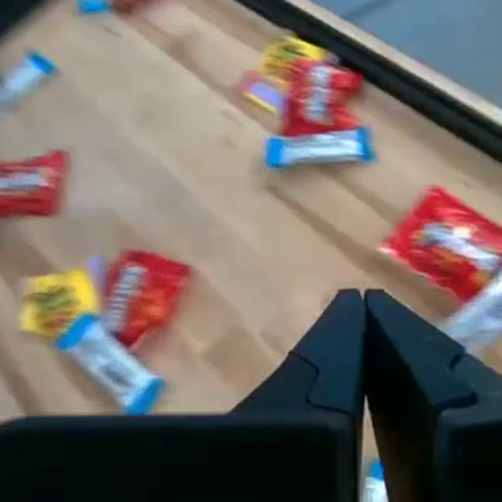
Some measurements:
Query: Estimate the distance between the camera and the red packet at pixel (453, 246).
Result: 14.9 inches.
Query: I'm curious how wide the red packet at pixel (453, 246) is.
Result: 3.1 inches.
